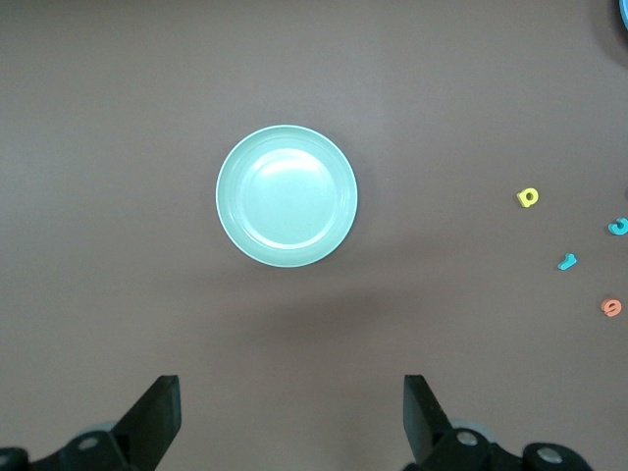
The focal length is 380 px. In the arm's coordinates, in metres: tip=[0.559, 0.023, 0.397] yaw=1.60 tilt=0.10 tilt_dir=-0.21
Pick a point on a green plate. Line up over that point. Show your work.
Green plate: pixel (287, 188)
Where the gripper would land: (316, 232)
Offset right in the picture ~ -0.040 m
Offset up in the picture ~ 0.064 m
Picture right, in the arm's axes = (cos(yaw), sin(yaw)) = (cos(1.60), sin(1.60)) = (-0.029, 1.000)
Picture up, in the arm's axes = (-sin(yaw), cos(yaw)) = (-1.000, -0.029)
Move = offset right * picture right + offset up * picture up = -0.040 * (-0.029, 1.000) + 0.064 * (-1.000, -0.029) = (-0.063, -0.042) m
Goal = tip + move = (0.559, 0.023) + (-0.063, -0.042) = (0.496, -0.019) m
Distance to move = sqrt((-0.063)**2 + (-0.042)**2) = 0.076 m
Already lined up (within 0.02 m)? 0.076 >= 0.02, so no
